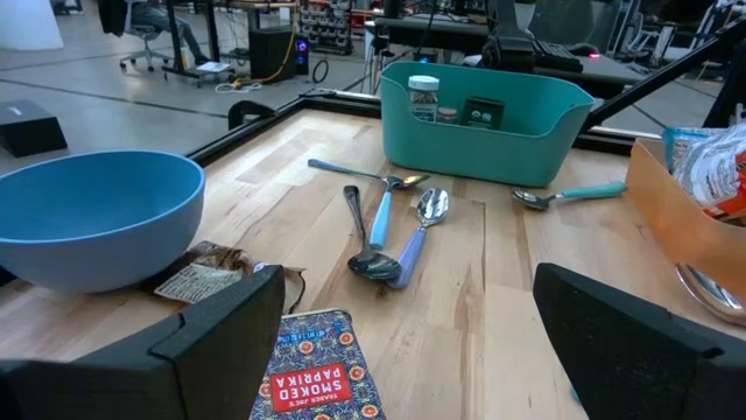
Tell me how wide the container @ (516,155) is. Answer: Around 247 mm.
